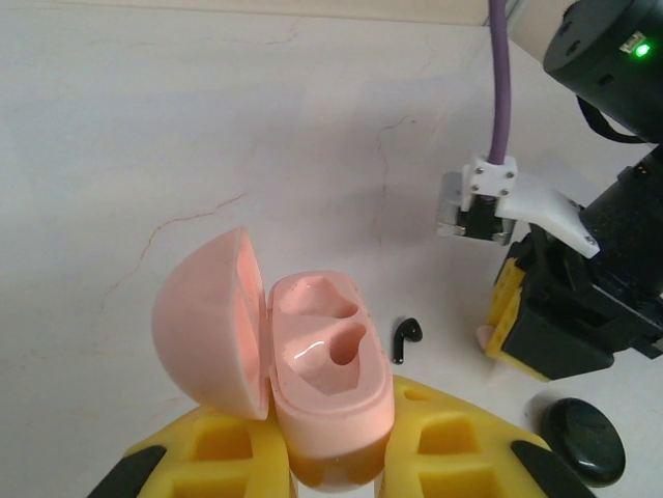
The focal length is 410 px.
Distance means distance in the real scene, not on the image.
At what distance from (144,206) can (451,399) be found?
0.249 metres

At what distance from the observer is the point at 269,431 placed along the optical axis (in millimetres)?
68

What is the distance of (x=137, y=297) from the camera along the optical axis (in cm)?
22.9

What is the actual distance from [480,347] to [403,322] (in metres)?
0.060

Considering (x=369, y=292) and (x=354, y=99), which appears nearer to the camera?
(x=369, y=292)

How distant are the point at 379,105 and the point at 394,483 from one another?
43.4 cm

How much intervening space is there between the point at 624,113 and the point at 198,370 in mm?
188

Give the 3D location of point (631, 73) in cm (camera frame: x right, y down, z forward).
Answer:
(11.2, -6.6, 15.1)

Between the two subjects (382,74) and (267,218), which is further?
(382,74)

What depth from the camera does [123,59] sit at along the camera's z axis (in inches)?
14.23

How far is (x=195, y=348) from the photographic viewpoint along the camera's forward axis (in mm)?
67

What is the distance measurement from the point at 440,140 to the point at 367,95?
0.095 metres

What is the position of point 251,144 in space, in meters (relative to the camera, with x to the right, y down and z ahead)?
(-0.068, -0.086, 0.340)

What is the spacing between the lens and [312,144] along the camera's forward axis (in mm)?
365

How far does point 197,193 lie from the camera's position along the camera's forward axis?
290 mm

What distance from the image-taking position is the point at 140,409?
0.195m

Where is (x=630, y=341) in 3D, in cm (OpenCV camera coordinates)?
(15.0, 4.7, 20.2)

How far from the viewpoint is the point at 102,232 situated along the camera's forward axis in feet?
0.812

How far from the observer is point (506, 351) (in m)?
0.236

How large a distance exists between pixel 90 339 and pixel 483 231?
21.1 cm

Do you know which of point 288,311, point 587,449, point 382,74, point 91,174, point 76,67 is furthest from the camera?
point 382,74

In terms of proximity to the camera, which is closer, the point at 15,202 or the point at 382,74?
the point at 15,202

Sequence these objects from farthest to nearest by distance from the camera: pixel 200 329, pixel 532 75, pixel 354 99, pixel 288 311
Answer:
pixel 532 75 → pixel 354 99 → pixel 288 311 → pixel 200 329
